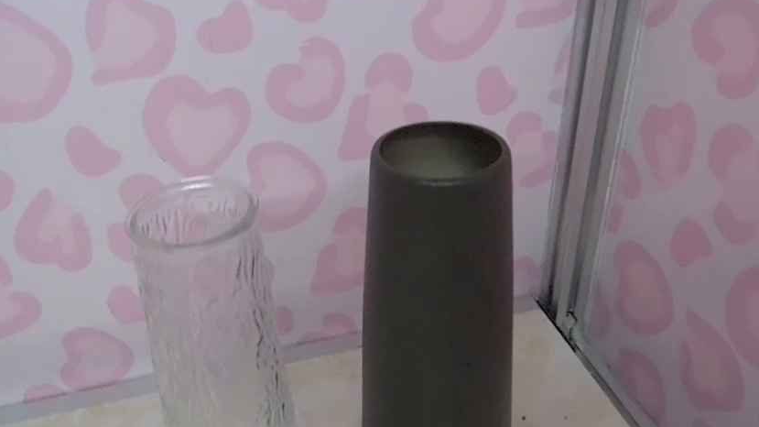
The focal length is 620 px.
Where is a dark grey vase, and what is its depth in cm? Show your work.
Position in the image: (439, 319)
Opposite edges: (362, 311), (511, 314)
Span in the image = √((511 − 362)² + (314 − 311)²) = 149 px
Actual span ≈ 8.2 cm
Distance = focal length × actual span ÷ span in the image = 620 × 8.2 ÷ 149 = 34.1 cm
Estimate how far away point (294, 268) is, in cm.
50.7
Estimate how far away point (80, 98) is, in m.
0.410
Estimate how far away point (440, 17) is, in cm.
43.7
